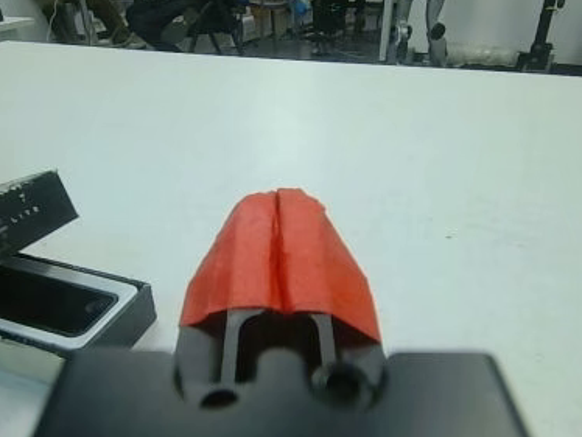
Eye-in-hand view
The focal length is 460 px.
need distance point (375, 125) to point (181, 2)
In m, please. 2.522
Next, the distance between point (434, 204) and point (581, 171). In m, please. 0.131
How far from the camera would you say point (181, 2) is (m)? 2.610
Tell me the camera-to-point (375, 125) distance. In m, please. 0.448
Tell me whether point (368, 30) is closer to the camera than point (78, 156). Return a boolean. False
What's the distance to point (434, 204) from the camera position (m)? 0.317
